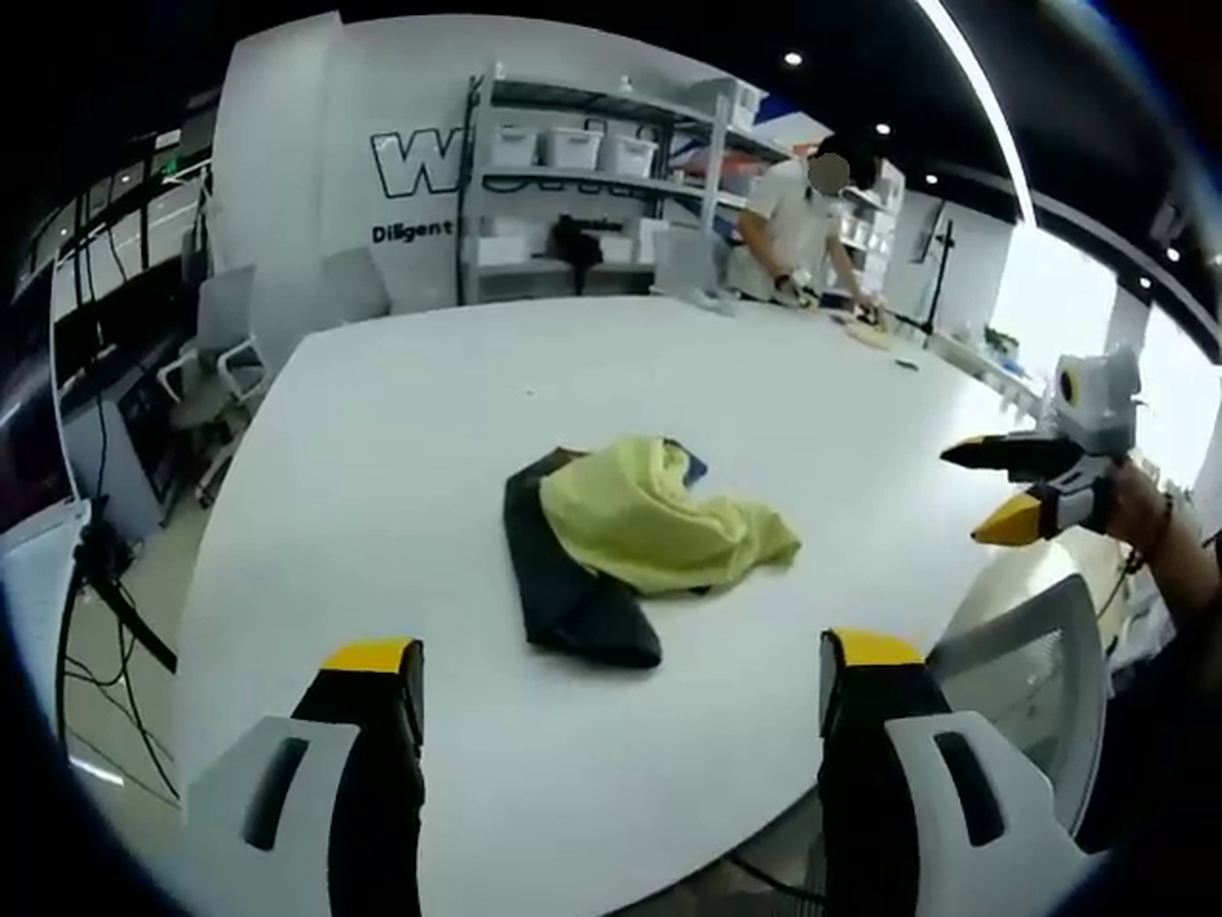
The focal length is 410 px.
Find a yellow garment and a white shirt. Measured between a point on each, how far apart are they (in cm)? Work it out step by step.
Yellow garment: at (621, 511), depth: about 32.4 cm
White shirt: at (799, 218), depth: about 132.8 cm
Gap in the image plane: about 125.1 cm
Depth gap = 132.8 - 32.4 = 100.4 cm
Distance = sqrt(gap in the image plane^2 + depth gap^2) = sqrt(125.1^2 + 100.4^2) = 160.4 cm
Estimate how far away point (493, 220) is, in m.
1.964
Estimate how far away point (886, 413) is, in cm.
72.4
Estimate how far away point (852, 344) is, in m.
1.198
